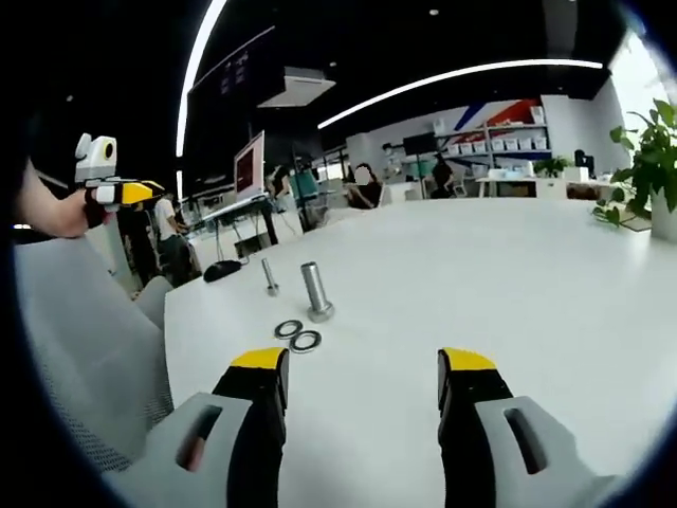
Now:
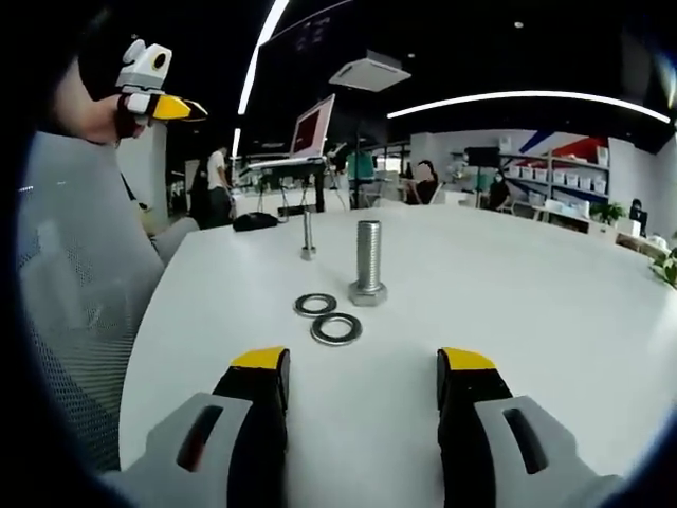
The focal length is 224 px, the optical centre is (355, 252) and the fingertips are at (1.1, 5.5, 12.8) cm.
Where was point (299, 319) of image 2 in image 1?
[280, 341]
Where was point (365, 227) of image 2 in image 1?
[306, 269]
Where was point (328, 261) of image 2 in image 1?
[289, 294]
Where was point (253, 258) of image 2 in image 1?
[228, 303]
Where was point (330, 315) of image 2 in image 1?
[299, 334]
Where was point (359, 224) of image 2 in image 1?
[301, 268]
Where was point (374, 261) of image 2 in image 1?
[320, 291]
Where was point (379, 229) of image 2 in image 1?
[316, 269]
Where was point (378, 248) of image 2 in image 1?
[320, 281]
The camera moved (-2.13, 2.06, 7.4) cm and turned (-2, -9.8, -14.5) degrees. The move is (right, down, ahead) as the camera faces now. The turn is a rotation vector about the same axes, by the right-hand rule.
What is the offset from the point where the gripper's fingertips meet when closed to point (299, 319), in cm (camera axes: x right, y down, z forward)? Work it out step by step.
Same point in image 1: (280, 341)
Lens distortion: small
With the camera's turn undone = (280, 341) rotated by (2, 9.8, 14.5) degrees = (303, 313)
Disparity in y = 313 - 319 = -6 px, too small to triangulate
Depth ≈ 15.2 cm
Right of the camera ≈ -4.0 cm
Down from the camera ≈ 4.8 cm
From the fingertips = (right, down, depth) - fingertips = (-4.0, 4.8, 15.2) - (1.1, 5.5, 12.8) = (-5.1, -0.7, 2.4) cm
Would the fingertips close on that exact spot? no
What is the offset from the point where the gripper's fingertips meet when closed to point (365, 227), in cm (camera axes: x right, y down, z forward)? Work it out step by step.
Same point in image 1: (306, 269)
Lens distortion: small
With the camera's turn undone = (306, 269) rotated by (2, 9.8, 14.5) degrees = (343, 253)
Disparity in y = 253 - 227 = 26 px
Pixels from centre = 253 - 252 = 1 px
Depth = (focal length · move down - pixels from centre · move ahead) / disparity = (224 · 2.06 - 1 · 7.4) / 26 = (461.44 - 7.4) / 26 = 454.04 / 26 = 17.5 cm
Right of the camera = (x - centre x) · depth / focal length = (365 - 355) · 17.5 / 224 = 0.8 cm
Down from the camera = (y - centre y) · depth / focal length = (227 - 252) · 17.5 / 224 = -2.0 cm
From the fingertips = (right, down, depth) - fingertips = (0.8, -2.0, 17.5) - (1.1, 5.5, 12.8) = (-0.3, -7.5, 4.7) cm
Would the fingertips close on that exact spot? no
